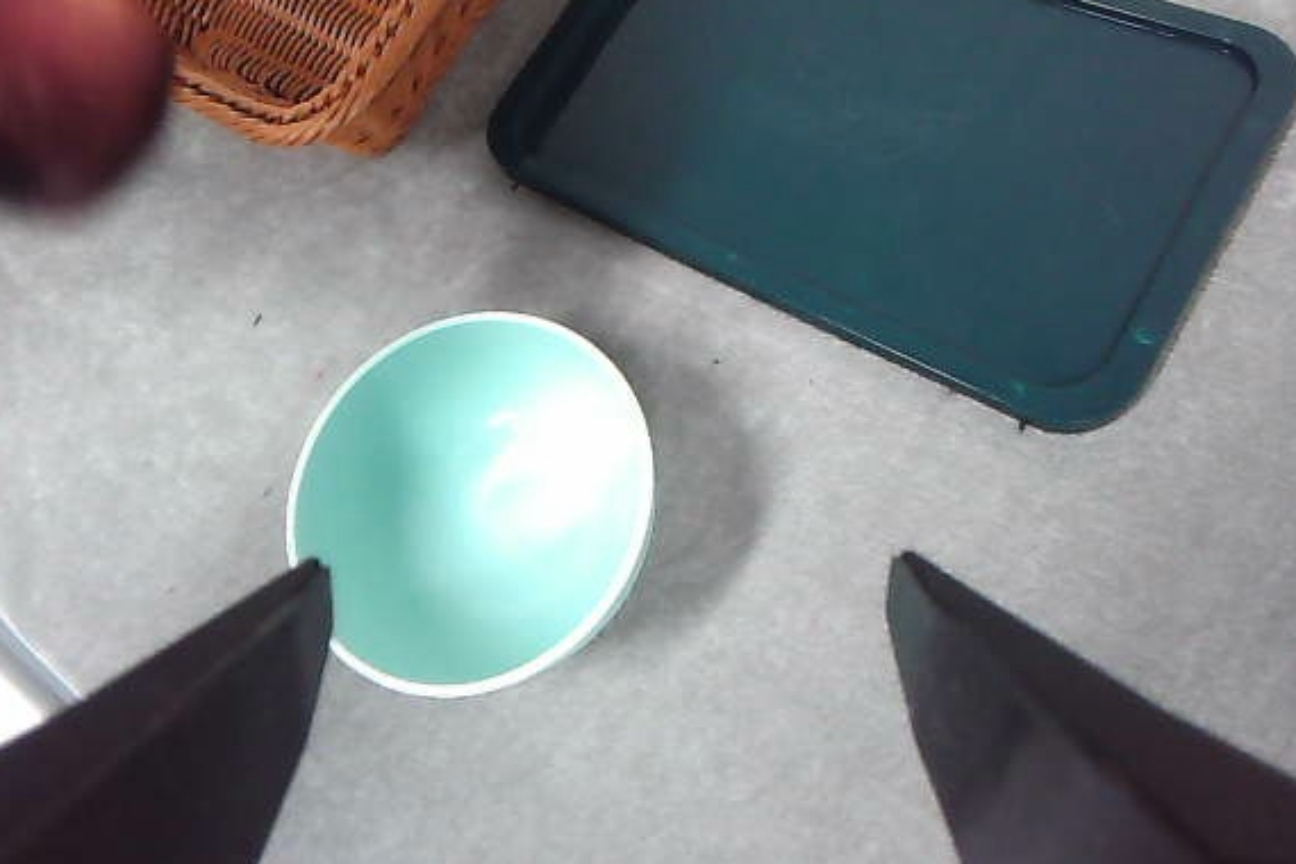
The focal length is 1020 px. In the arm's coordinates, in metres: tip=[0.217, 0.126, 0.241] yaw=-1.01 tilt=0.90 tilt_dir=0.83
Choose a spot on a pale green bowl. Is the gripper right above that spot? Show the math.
Pale green bowl: pixel (471, 494)
Spot straight below the gripper: (831, 767)
Error right in the image ≈ -0.120 m
Error up in the image ≈ 0.093 m
Image right, in the arm's axes = (cos(yaw), sin(yaw)) = (cos(-1.01), sin(-1.01)) = (0.532, -0.847)
Image up, in the arm's axes = (-sin(yaw), cos(yaw)) = (0.847, 0.532)
Move = error right * image right + error up * image up = -0.120 * (0.532, -0.847) + 0.093 * (0.847, 0.532) = (0.015, 0.151) m
Target = tip + move = (0.217, 0.126) + (0.015, 0.151) = (0.232, 0.277) m
Length of the move = sqrt(0.015^2 + 0.151^2) = 0.152 m
Lined up (within 0.02 m)? 0.152 >= 0.02, so no
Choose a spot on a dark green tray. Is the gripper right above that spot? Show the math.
Dark green tray: pixel (978, 162)
Spot straight below the gripper: (831, 767)
Error right in the image ≈ 0.071 m
Error up in the image ≈ 0.199 m
Image right, in the arm's axes = (cos(yaw), sin(yaw)) = (cos(-1.01), sin(-1.01)) = (0.532, -0.847)
Image up, in the arm's axes = (-sin(yaw), cos(yaw)) = (0.847, 0.532)
Move = error right * image right + error up * image up = 0.071 * (0.532, -0.847) + 0.199 * (0.847, 0.532) = (0.206, 0.046) m
Target = tip + move = (0.217, 0.126) + (0.206, 0.046) = (0.423, 0.172) m
Length of the move = sqrt(0.206^2 + 0.046^2) = 0.211 m
Lined up (within 0.02 m)? 0.211 >= 0.02, so no
